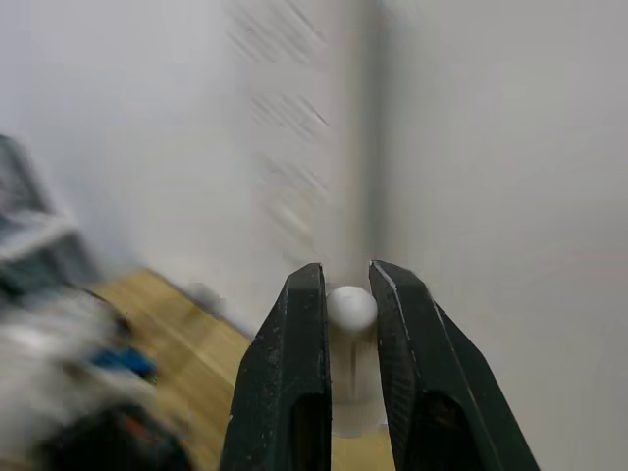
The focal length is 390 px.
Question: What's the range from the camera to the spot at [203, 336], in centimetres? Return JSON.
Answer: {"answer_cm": 46.3}

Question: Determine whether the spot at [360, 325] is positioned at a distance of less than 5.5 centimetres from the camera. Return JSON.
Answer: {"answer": false}

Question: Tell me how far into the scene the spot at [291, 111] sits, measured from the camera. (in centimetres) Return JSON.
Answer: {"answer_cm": 22.2}

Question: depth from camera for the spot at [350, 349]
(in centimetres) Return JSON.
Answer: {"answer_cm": 9.0}

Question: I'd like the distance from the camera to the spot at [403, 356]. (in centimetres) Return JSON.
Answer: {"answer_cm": 6.8}

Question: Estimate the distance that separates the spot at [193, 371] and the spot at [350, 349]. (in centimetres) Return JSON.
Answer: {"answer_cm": 37.5}

